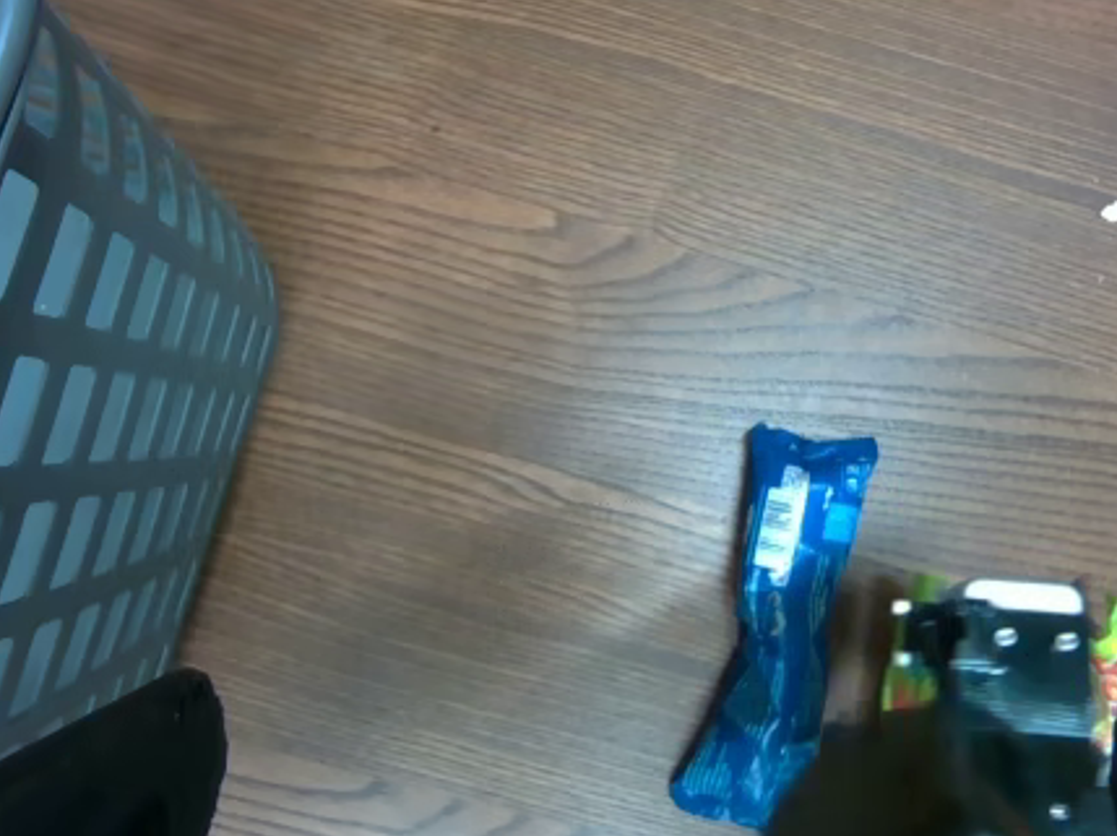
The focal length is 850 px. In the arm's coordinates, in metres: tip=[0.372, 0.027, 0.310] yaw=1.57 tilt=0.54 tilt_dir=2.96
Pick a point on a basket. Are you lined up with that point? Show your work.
Basket: at (48, 298)
Where the gripper would land: (586, 537)
Error right in the picture: about -0.135 m
Error up in the picture: about 0.070 m
Picture right, in the arm's axes = (cos(yaw), sin(yaw)) = (cos(1.57), sin(1.57)) = (0.001, 1.000)
Picture up, in the arm's axes = (-sin(yaw), cos(yaw)) = (-1.000, 0.001)
Move = error right * picture right + error up * picture up = -0.135 * (0.001, 1.000) + 0.070 * (-1.000, 0.001) = (-0.070, -0.135) m
Goal = tip + move = (0.372, 0.027) + (-0.070, -0.135) = (0.302, -0.108) m
Distance to move = sqrt((-0.070)^2 + (-0.135)^2) = 0.152 m
Lined up (within 0.02 m)? 0.152 >= 0.02, so no
